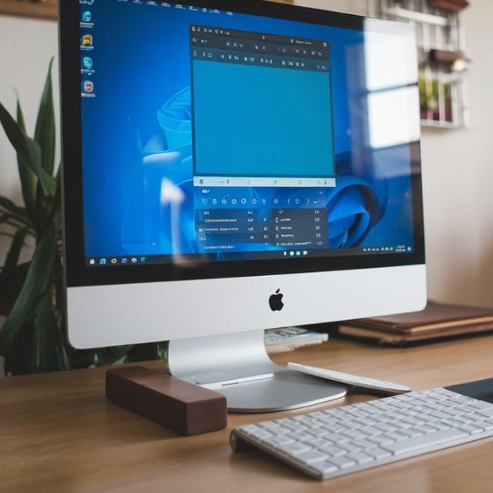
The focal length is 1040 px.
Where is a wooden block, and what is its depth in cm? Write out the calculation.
Location: (167, 399)
Opposite edges: (107, 379), (226, 421)
Apparent size = sqrt((226 - 107)**2 + (421 - 379)**2) = 126 px
Actual size ~ 11.7 cm
Distance = focal length * actual size / apparent size = 1040 * 11.7 / 126 = 96.6 cm
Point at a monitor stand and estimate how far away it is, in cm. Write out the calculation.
Location: (246, 372)
Opposite edges: (169, 350), (340, 397)
Apparent size = sqrt((340 - 169)**2 + (397 - 350)**2) = 177 px
Actual size ~ 18.5 cm
Distance = focal length * actual size / apparent size = 1040 * 18.5 / 177 = 108.7 cm
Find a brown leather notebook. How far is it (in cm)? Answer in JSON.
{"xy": [428, 323], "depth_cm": 136.6}
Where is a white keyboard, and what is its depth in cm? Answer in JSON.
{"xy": [377, 431], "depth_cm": 87.8}
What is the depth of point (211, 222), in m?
1.05
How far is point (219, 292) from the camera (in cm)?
104.2
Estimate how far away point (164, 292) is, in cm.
101.3
